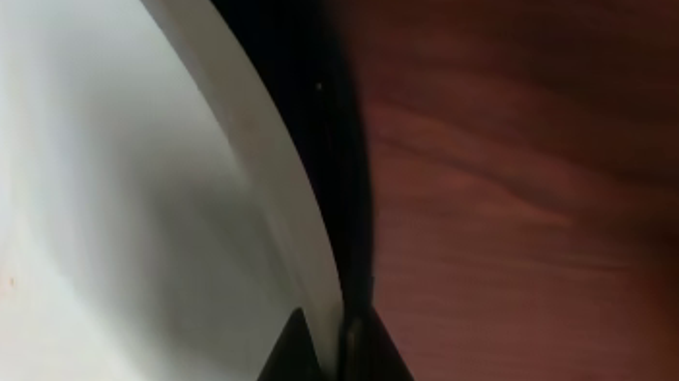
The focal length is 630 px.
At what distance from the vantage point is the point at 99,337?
136mm

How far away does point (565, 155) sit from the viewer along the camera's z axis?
24.5 cm

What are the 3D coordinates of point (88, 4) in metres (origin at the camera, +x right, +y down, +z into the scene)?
(-0.043, -0.032, 0.103)

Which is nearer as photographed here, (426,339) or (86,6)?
(86,6)

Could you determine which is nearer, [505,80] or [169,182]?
[169,182]

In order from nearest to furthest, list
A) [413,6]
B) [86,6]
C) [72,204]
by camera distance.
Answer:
[86,6] → [72,204] → [413,6]

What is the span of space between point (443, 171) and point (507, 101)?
0.122 ft

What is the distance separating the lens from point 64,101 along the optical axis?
11.6cm

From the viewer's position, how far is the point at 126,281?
127 millimetres

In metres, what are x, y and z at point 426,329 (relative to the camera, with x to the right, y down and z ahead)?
(0.031, 0.050, 0.236)

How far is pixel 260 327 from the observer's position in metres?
0.12

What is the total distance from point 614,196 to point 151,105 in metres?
0.20

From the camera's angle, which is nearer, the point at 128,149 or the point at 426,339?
the point at 128,149

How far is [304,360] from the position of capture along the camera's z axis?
0.08m

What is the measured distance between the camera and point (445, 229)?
0.778 feet

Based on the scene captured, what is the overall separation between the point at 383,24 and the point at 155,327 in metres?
0.15

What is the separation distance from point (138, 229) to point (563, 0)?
19.6 cm

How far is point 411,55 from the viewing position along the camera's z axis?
23.4 centimetres

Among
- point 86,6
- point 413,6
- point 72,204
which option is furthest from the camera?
point 413,6

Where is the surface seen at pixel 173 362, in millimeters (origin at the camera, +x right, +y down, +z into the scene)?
(-34, 34, 129)

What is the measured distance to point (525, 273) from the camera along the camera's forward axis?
24.2cm

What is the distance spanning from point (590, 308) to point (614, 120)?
0.07 metres

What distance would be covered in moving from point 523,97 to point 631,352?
4.16 inches
